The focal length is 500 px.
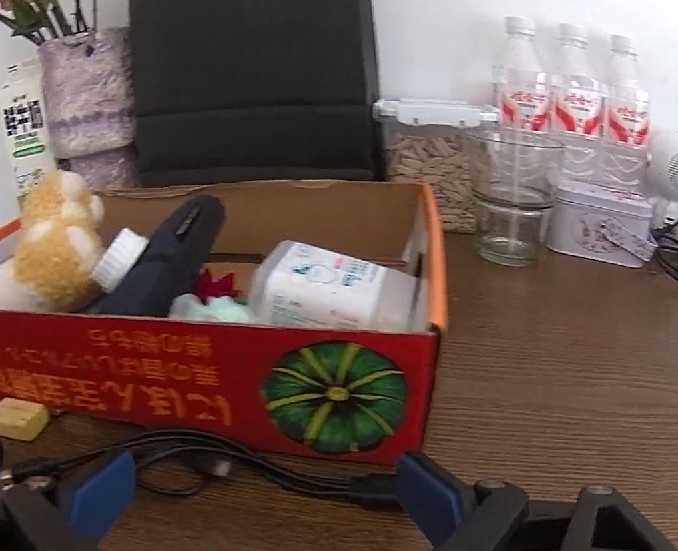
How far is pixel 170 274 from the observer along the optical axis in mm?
253

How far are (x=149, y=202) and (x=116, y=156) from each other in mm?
167

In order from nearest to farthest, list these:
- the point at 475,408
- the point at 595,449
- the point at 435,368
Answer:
the point at 435,368, the point at 595,449, the point at 475,408

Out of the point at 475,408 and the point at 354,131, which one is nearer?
the point at 475,408

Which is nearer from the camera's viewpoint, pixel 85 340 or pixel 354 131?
pixel 85 340

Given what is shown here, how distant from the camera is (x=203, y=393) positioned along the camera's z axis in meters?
0.20

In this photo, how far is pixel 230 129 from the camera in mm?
484

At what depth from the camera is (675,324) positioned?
32.6 cm

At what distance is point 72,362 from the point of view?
0.21 m

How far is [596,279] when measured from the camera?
39.6 centimetres

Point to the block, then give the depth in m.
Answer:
[16, 420], 0.213 m

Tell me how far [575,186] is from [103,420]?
0.45 metres

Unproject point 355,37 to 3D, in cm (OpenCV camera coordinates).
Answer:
(2.2, -21.8, 41.8)

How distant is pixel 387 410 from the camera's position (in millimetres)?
193

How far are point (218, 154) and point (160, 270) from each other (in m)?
0.28

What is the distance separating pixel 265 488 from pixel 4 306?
20.2 cm

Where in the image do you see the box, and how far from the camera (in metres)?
(166, 364), 0.199 metres

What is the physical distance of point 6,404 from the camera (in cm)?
22.4

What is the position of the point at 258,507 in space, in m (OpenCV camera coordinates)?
(-0.032, 0.095, 0.186)

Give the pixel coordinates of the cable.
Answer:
(265,468)
